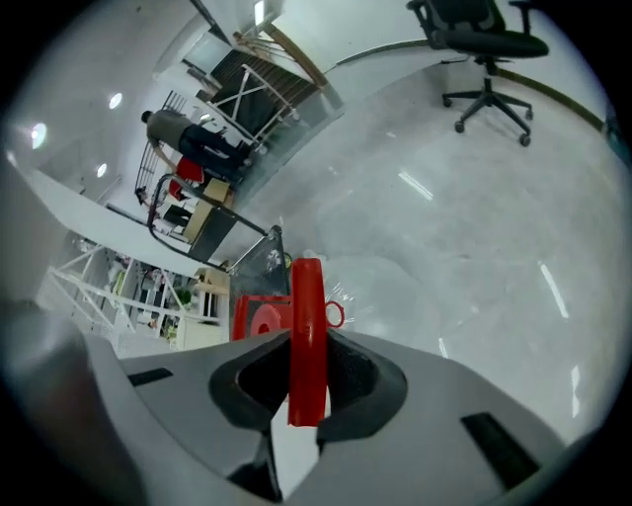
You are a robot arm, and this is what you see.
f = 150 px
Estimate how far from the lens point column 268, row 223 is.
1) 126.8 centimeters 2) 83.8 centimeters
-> 1
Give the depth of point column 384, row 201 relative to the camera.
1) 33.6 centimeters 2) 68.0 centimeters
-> 2
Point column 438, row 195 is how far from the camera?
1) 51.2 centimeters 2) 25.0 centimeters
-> 1
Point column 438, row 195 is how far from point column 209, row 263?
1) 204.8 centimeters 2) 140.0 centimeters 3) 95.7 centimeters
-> 2
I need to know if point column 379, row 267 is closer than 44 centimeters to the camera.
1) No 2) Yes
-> 1
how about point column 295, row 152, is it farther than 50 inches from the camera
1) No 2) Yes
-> 1
